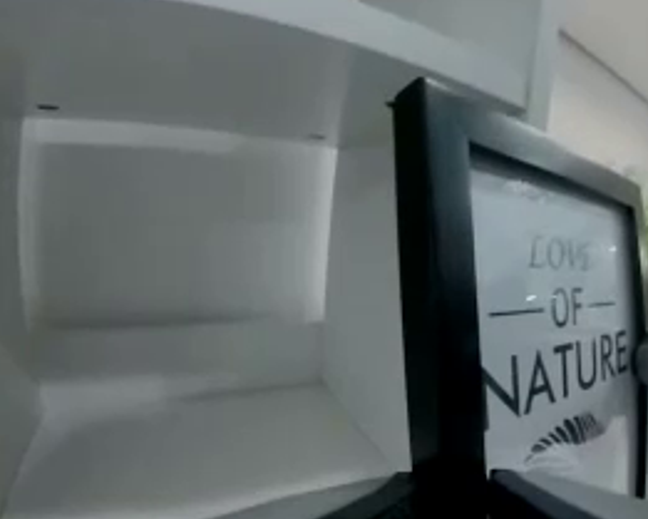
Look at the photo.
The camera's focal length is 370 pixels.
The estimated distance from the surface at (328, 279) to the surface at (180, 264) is 13 cm.
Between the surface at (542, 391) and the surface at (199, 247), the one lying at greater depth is the surface at (199, 247).
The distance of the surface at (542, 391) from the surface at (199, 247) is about 30 cm.
